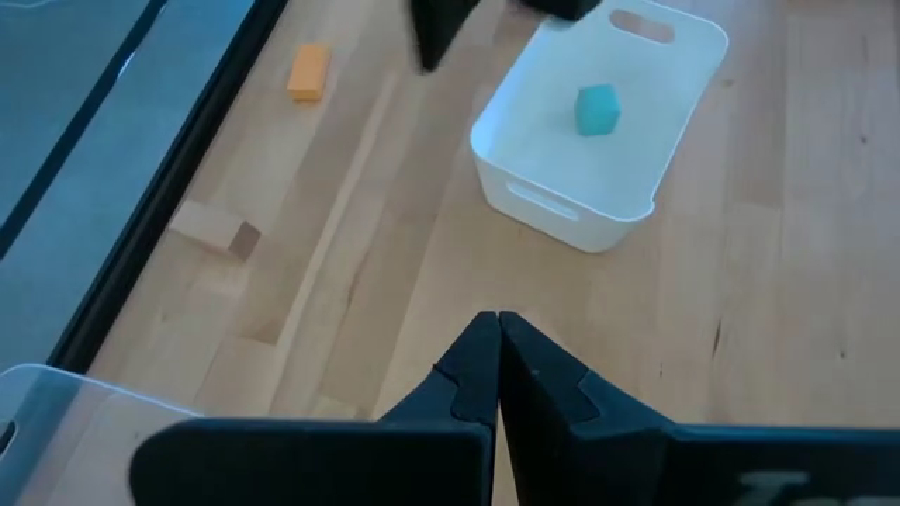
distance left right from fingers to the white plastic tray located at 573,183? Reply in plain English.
The sideways correction needed to align the end effector with the white plastic tray located at 573,183 is 94 mm right.
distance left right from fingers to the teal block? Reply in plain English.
The sideways correction needed to align the end effector with the teal block is 117 mm right.
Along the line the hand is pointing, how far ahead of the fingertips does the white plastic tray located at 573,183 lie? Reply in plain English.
Only counting the approach direction, the white plastic tray located at 573,183 is forward of the fingertip plane by 305 mm.
